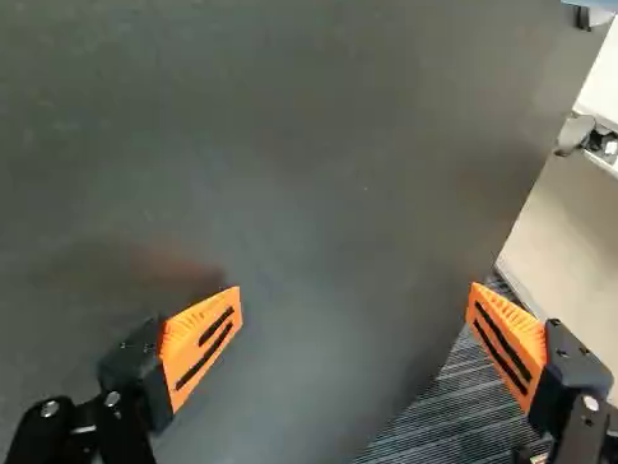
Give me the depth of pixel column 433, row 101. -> 204 millimeters
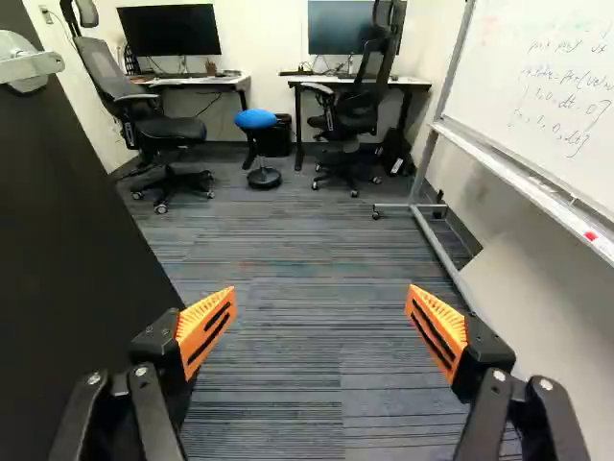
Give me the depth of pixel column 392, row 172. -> 2239 millimeters
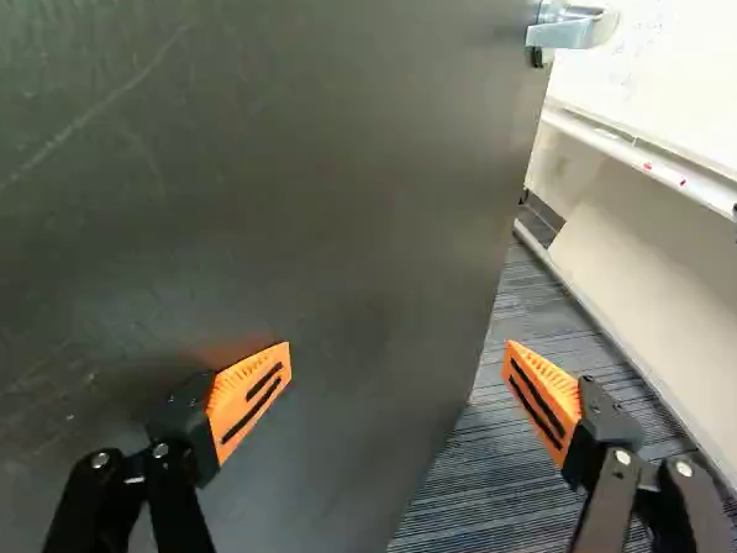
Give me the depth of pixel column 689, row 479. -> 83 millimeters
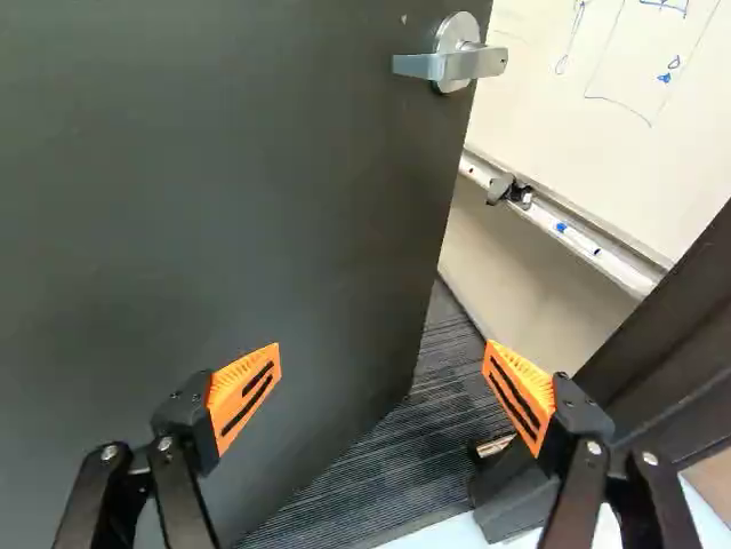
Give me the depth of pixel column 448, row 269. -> 1501 millimeters
